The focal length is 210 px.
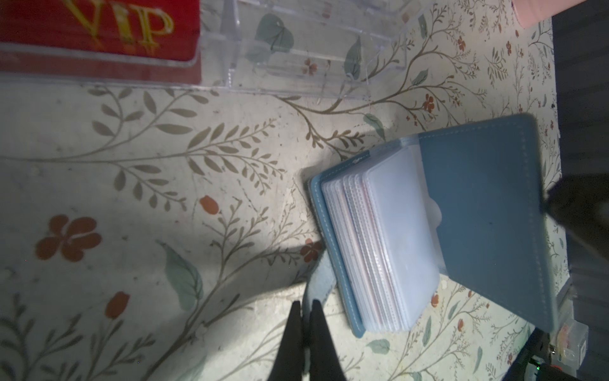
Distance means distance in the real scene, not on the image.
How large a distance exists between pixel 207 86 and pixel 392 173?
0.341 ft

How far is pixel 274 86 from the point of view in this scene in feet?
0.386

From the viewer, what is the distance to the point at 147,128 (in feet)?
0.294

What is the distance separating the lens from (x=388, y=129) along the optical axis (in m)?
0.164

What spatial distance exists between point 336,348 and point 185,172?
0.440ft

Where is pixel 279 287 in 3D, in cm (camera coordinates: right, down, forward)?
(-1.4, 5.0, 11.9)

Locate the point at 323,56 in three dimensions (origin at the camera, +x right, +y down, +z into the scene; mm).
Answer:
(12, -79, 134)

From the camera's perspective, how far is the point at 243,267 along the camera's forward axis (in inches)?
4.30

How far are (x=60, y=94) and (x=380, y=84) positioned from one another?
0.172 meters

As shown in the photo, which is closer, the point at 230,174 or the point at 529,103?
the point at 230,174

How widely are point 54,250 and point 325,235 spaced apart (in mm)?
113

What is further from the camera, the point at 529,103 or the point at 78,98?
the point at 529,103

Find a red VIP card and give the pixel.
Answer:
(98, 29)

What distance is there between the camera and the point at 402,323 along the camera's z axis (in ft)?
0.407

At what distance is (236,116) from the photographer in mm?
108

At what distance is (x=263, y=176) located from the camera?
0.115 meters

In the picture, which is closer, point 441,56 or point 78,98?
point 78,98

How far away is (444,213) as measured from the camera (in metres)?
0.140
